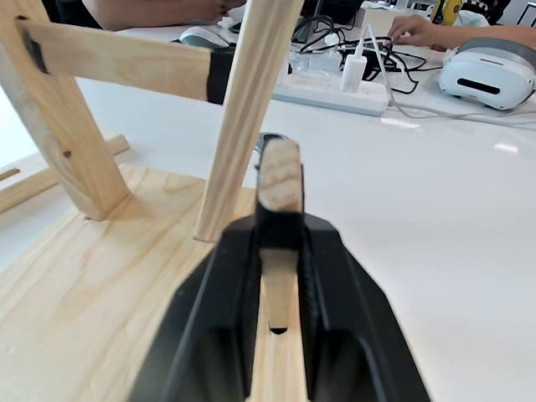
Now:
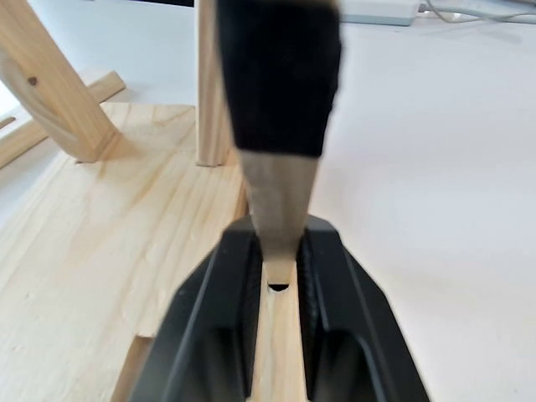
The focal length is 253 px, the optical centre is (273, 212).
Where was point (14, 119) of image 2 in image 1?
[18, 171]
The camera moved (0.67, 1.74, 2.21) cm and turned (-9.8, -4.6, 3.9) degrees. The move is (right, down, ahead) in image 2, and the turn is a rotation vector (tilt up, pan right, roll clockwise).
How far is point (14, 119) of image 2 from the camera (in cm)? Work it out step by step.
Same point in image 1: (18, 171)
Lens distortion: small
Corrected for the turn = (18, 171) rotated by (9.8, 4.6, -3.9) degrees = (45, 146)
Parallax in x = 45 - 14 = 31 px
Pixels from centre = 45 - 273 = -228 px
Depth = (focal length * move right - pixels from centre * move ahead) / parallax = (253 * 0.67 - (-228) * 2.21) / 31 = (169.51 - (-503.88)) / 31 = 673.39 / 31 = 21.7 cm
